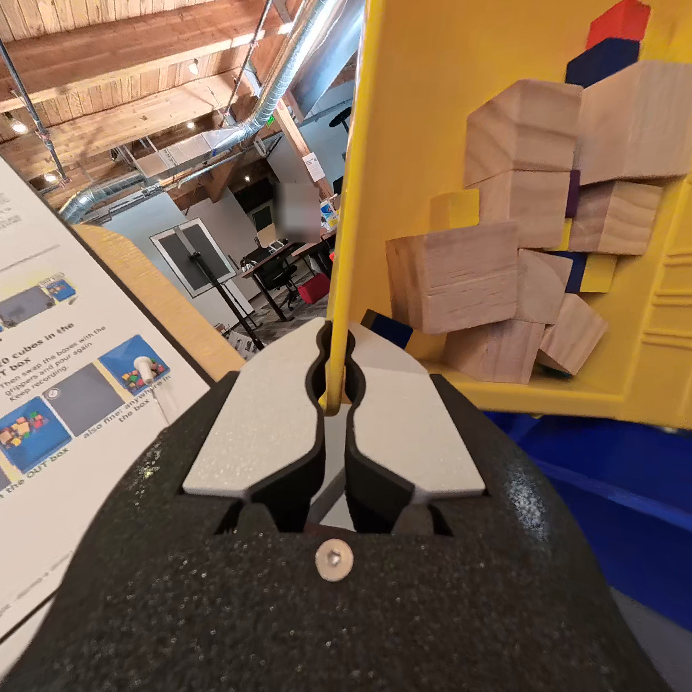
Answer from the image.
Report the depth value at the point at (16, 640).
130 mm.
Work out how far the point at (289, 256) is from the camera's viewpoint.
4582 mm.
Need depth of the point at (76, 31) from the camera.
2812 mm.
How far is the point at (289, 256) to the point at (452, 102)?
4645 mm.
Estimate the distance between the camera and the point at (432, 76).
183 mm.
Camera distance of the point at (607, 20)?
190 mm.
depth of the point at (93, 72)
2892 mm.
